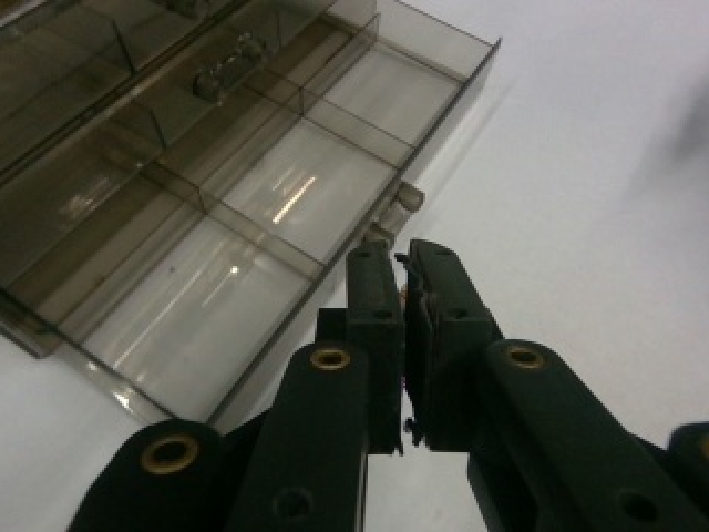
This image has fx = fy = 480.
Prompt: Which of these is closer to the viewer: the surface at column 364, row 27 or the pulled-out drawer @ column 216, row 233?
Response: the pulled-out drawer @ column 216, row 233

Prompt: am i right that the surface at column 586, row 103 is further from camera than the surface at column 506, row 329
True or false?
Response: true

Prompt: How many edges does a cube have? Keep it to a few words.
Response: 12 edges

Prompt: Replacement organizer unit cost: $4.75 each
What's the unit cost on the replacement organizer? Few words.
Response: $4.75 each

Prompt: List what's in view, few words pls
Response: Black gripper, clear divided drawer with knob, white surface

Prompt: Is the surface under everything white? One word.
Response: Yes

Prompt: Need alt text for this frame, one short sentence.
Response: A black robot gripper reaches toward the knob of an open, see-through drawer.

